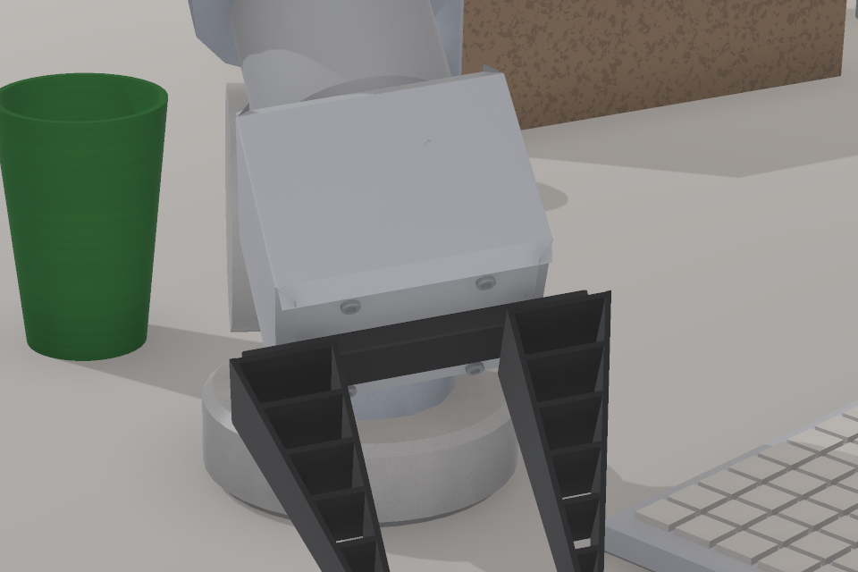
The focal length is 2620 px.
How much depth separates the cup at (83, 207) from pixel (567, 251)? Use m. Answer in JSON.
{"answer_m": 0.177}
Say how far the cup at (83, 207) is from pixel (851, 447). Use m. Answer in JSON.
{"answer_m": 0.339}
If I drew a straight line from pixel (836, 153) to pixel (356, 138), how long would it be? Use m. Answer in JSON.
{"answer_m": 0.835}
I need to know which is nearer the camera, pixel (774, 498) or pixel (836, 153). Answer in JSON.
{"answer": "pixel (774, 498)"}
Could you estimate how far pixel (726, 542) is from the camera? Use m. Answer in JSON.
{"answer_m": 0.957}
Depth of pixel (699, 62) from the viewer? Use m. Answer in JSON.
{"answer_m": 1.537}
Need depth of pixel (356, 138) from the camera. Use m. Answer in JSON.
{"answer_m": 0.656}
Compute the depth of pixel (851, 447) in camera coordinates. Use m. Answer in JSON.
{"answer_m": 1.039}
